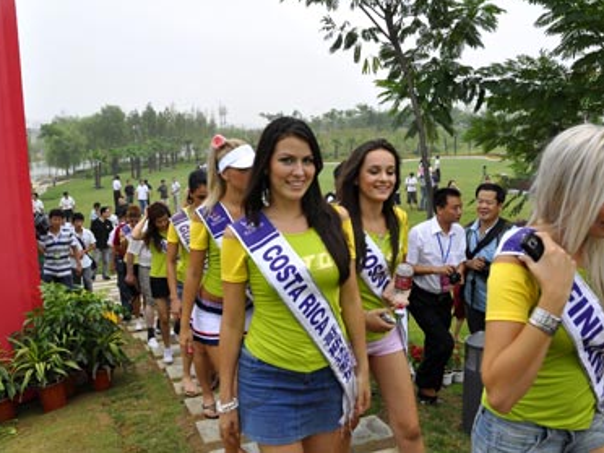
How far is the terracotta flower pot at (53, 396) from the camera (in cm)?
482.8
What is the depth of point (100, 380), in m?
5.23
